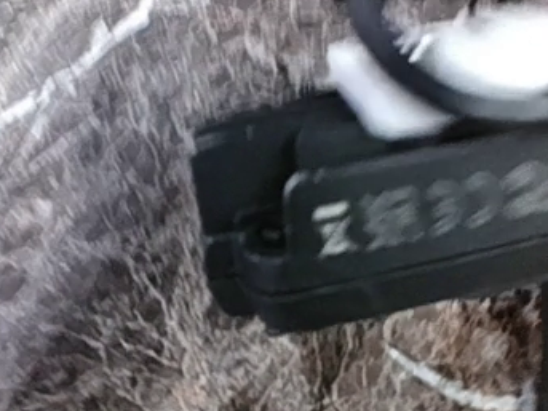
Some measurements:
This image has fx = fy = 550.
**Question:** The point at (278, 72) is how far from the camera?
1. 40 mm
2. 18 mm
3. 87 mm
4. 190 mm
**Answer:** 4

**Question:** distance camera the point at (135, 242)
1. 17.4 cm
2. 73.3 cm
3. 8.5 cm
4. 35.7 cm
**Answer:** 1

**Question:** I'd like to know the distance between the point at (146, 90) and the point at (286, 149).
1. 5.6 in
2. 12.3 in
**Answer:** 1

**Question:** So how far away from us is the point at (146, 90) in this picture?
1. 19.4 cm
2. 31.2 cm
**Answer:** 1

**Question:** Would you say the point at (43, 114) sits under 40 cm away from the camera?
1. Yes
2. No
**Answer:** 1

